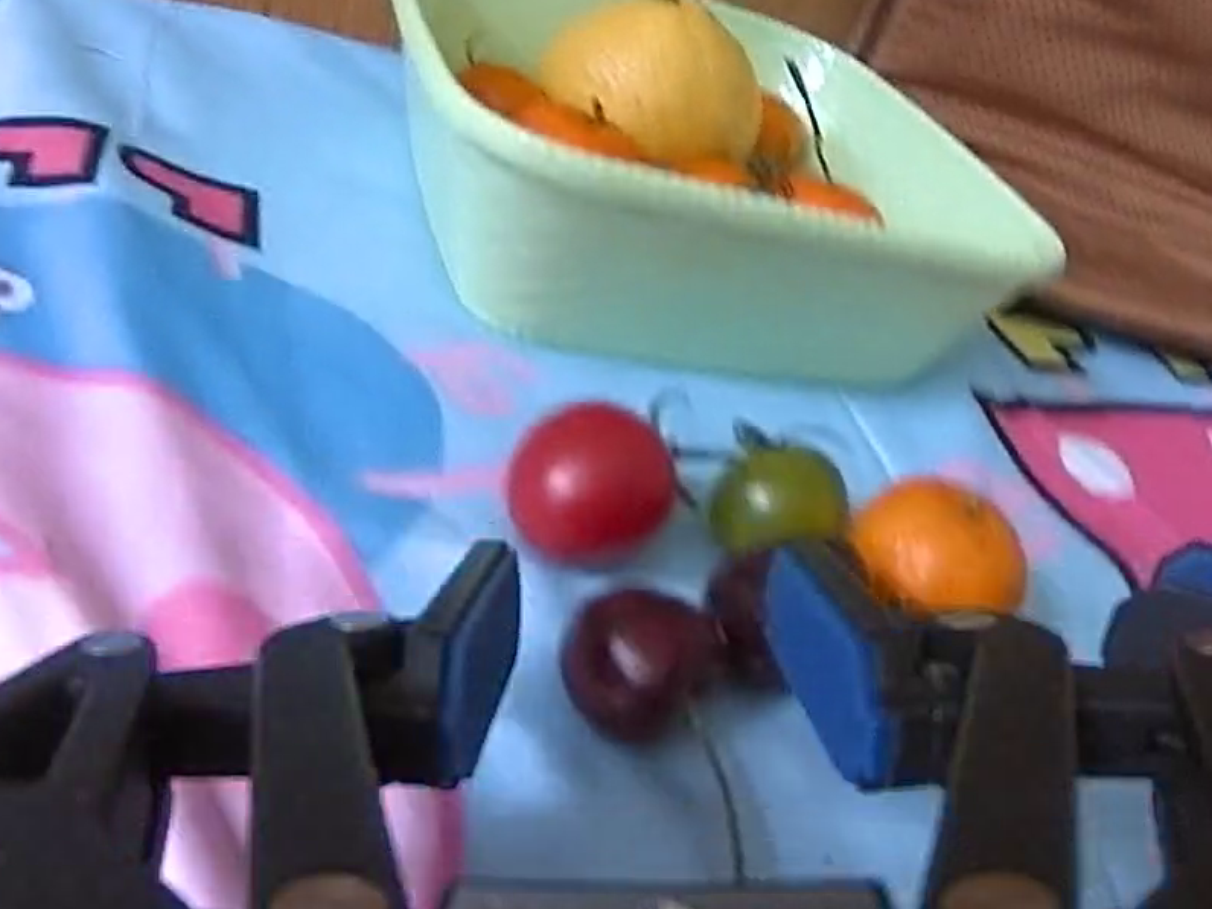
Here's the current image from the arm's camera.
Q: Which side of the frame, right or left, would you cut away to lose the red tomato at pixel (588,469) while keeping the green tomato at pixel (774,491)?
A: Left
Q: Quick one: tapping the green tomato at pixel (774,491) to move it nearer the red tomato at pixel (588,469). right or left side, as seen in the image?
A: Right
